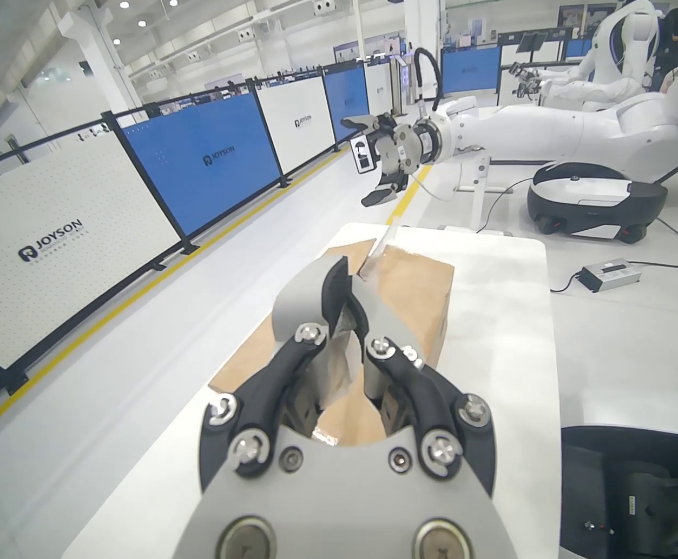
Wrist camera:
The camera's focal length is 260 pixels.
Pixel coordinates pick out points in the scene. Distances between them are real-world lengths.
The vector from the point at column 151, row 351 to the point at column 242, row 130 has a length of 2.20 m.
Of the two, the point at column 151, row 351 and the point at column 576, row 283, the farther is the point at column 151, row 351.
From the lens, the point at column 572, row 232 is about 1.52 m away.
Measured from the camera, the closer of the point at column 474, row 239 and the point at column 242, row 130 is the point at column 474, row 239.
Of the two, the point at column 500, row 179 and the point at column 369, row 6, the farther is the point at column 369, row 6.
